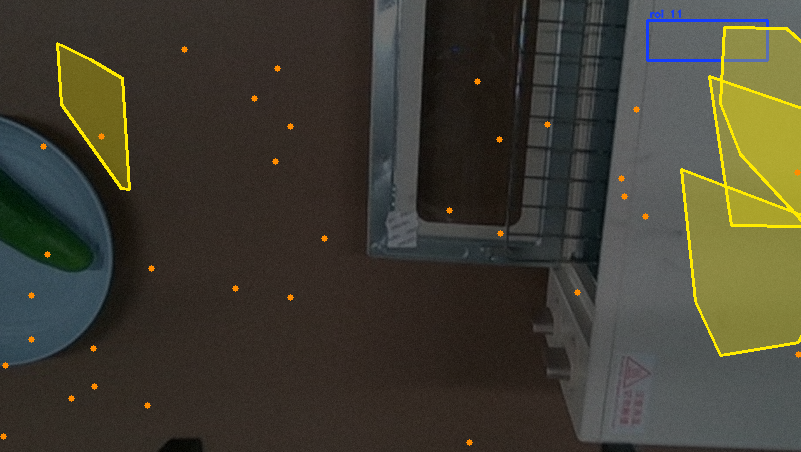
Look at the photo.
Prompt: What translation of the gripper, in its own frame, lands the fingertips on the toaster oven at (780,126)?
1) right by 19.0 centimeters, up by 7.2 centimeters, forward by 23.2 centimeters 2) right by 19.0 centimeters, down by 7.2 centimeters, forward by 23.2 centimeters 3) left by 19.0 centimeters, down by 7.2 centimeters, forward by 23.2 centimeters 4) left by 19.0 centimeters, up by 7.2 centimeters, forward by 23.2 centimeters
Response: 1)

